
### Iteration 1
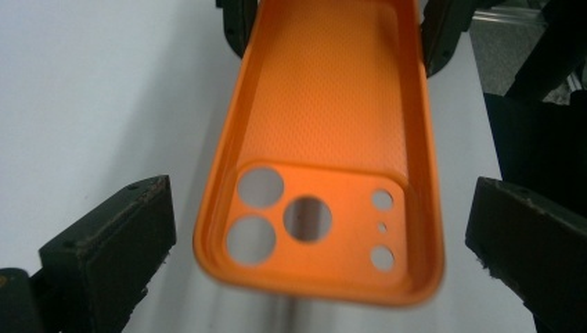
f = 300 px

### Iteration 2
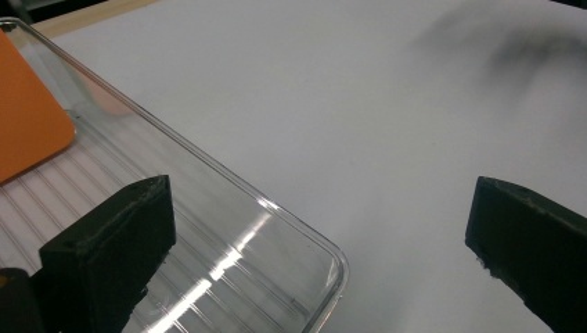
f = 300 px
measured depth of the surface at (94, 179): 202 millimeters
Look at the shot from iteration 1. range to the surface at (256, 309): 159 millimeters
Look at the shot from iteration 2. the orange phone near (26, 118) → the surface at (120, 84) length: 94 millimeters
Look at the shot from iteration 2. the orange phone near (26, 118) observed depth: 188 millimeters
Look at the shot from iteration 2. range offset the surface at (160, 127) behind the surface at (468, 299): 67 millimeters
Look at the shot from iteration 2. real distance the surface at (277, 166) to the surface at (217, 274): 85 millimeters
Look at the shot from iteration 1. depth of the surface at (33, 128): 195 millimeters
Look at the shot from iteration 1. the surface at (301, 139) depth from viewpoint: 121 millimeters
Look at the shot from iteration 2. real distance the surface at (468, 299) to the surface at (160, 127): 238 millimeters
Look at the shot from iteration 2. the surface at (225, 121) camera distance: 245 millimeters
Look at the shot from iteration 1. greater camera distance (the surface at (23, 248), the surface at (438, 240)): the surface at (23, 248)
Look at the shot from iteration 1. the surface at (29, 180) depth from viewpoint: 180 millimeters
